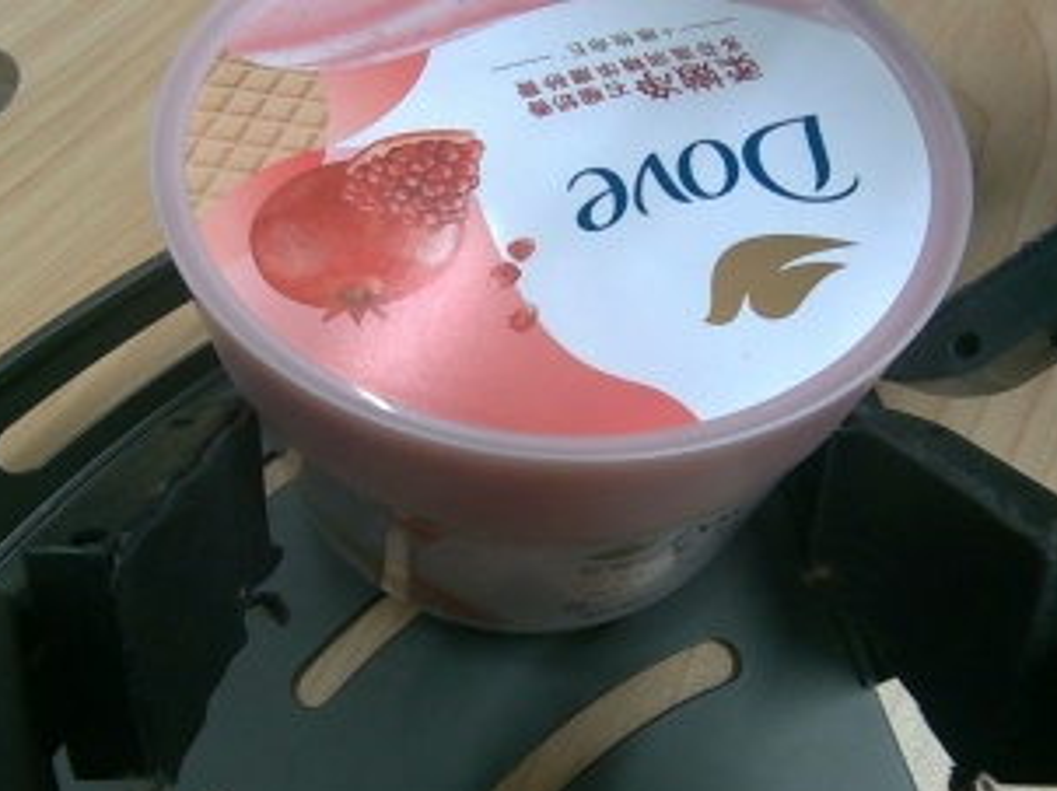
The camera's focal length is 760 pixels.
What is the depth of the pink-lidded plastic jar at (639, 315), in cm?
6.9
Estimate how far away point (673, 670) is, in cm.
14.0
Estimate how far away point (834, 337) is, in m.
0.07
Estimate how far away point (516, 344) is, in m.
0.07
